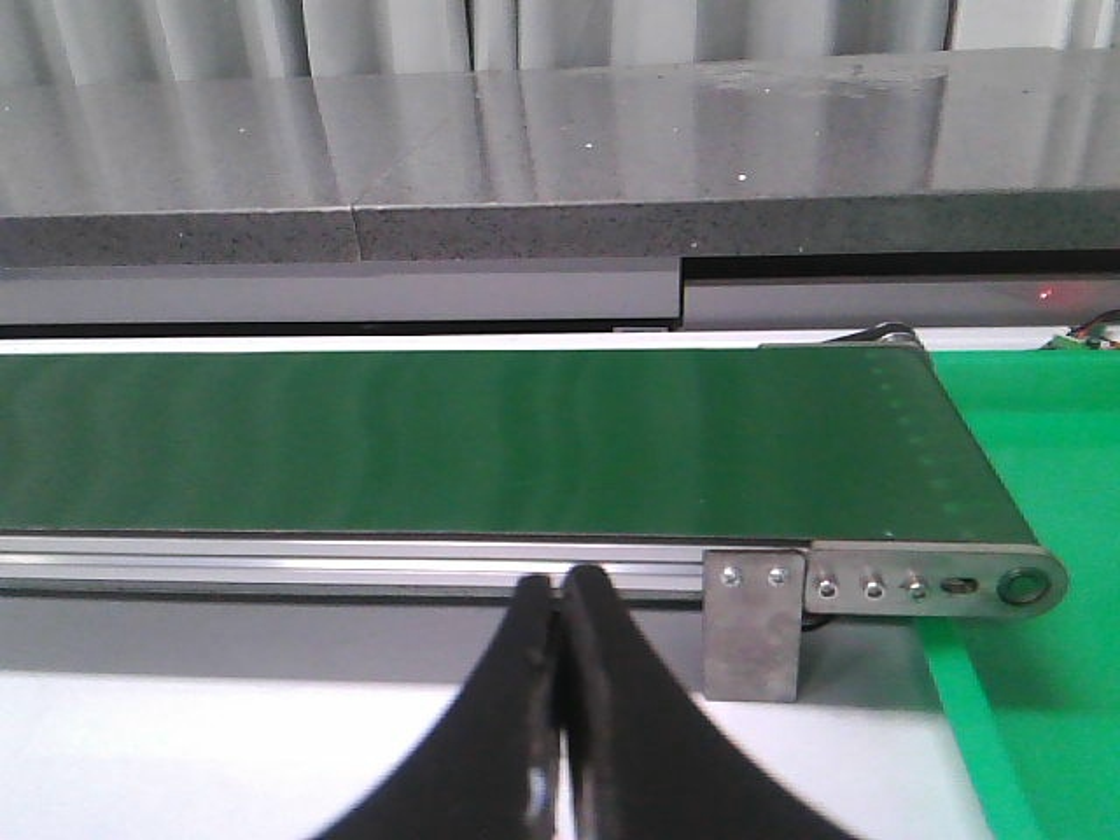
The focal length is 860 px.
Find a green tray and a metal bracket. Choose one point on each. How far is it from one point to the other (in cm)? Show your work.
Green tray: at (1028, 686), depth ≈ 31.8 cm
Metal bracket: at (753, 587), depth ≈ 29.8 cm
Offset across the image ≈ 11.2 cm
Depth offset = 31.8 - 29.8 = 2.0 cm
Distance = √(offset across the image² + depth offset²) = √(11.2² + 2.0²) = 11.4 cm
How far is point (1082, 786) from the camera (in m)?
0.281
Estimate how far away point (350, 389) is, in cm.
40.8
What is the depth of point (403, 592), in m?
0.319
